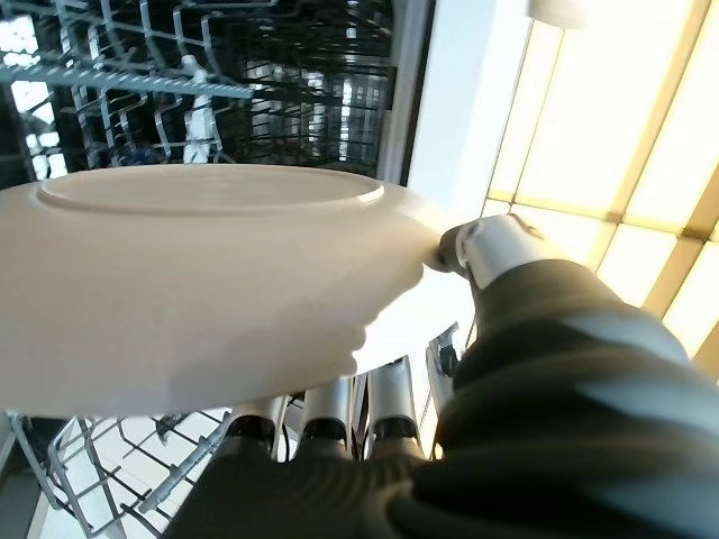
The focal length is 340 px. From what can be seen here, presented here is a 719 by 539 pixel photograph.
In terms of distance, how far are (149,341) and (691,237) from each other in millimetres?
996

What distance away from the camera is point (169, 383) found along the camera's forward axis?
0.254 ft

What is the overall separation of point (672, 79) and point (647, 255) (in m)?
0.352

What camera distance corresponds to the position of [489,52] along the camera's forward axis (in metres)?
0.247

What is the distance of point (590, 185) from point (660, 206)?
14.4 cm

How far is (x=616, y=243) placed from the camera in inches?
30.80

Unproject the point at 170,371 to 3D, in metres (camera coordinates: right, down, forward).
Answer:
(-0.042, 0.021, 0.078)

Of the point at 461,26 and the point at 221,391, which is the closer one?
the point at 221,391

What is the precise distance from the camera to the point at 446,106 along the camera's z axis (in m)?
0.275

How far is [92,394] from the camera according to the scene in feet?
0.239

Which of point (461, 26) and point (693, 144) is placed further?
point (693, 144)

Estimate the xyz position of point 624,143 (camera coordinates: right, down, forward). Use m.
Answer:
(0.549, -0.274, 0.713)

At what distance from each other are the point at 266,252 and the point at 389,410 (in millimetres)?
62

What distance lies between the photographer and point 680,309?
789mm

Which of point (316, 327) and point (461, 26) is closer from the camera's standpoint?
point (316, 327)

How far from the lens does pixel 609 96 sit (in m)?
0.693

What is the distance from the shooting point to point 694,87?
647 mm
